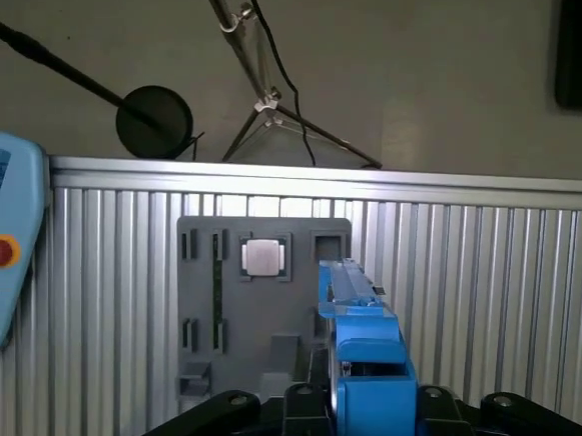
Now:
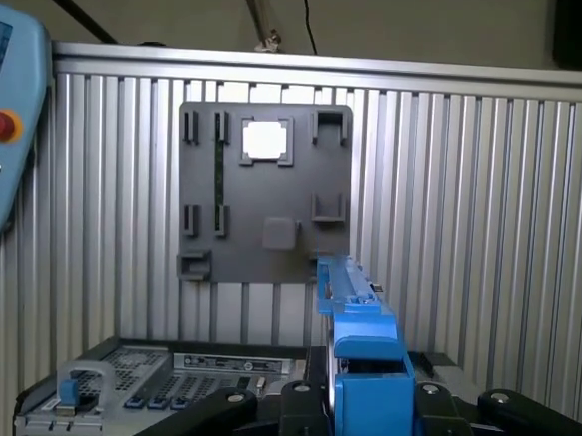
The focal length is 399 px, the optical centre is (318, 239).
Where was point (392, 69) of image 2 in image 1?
[390, 180]
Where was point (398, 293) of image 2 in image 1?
hidden
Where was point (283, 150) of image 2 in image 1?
[282, 266]
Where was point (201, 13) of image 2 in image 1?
[202, 56]
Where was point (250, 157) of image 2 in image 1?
[249, 274]
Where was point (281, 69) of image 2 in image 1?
[279, 180]
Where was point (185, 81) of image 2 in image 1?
[183, 194]
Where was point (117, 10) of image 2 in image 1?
[118, 54]
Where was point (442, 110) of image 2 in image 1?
[442, 220]
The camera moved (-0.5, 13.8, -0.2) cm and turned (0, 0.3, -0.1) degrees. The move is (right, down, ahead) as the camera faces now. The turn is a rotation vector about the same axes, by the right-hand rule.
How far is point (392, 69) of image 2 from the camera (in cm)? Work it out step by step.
In image 1: (390, 180)
Lens distortion: small
Without the rotation = (390, 180) rotated by (0, -0.3, 0.1) degrees = (388, 180)
Shift in y = 180 - 69 = 111 px
Pixels from centre = 180 - 239 = -59 px
Depth = (focal length · move down - pixels from centre · move ahead) / shift = (399 · 13.8 - (-59) · (-0.2)) / 111 = (5506.2 - 11.8) / 111 = 5494.4 / 111 = 49.5 cm
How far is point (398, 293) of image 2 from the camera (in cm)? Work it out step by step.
In image 1: hidden, so can't triangulate
Depth ≈ 50.1 cm
